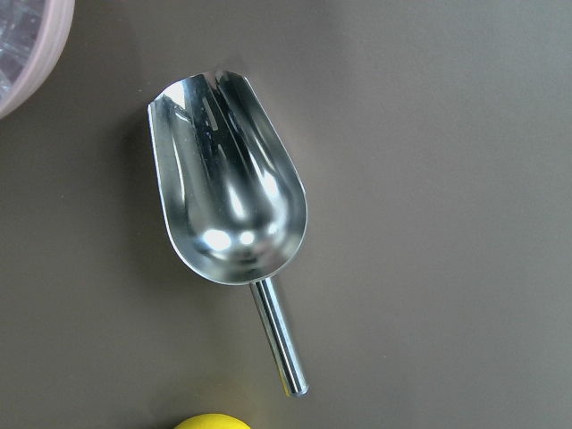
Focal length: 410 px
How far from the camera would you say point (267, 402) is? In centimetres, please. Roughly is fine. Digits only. 37
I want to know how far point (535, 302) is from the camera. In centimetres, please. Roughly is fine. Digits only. 37
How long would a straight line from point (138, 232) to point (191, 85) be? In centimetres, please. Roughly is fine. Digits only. 12
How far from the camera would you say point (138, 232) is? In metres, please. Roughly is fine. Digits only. 0.32
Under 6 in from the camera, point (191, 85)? No
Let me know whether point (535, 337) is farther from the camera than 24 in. No
